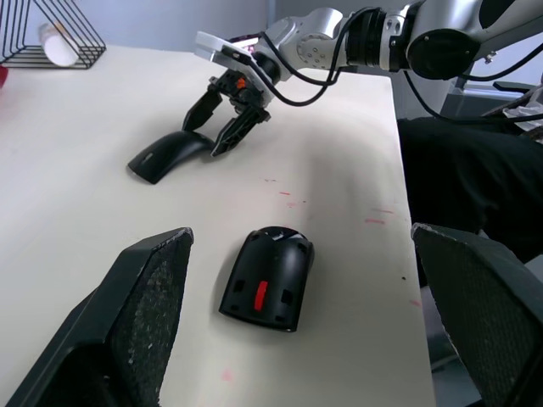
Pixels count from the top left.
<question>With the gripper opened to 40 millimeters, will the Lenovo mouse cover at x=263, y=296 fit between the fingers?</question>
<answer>No.</answer>
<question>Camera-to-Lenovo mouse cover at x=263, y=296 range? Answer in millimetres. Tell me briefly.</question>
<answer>239 millimeters or so.</answer>
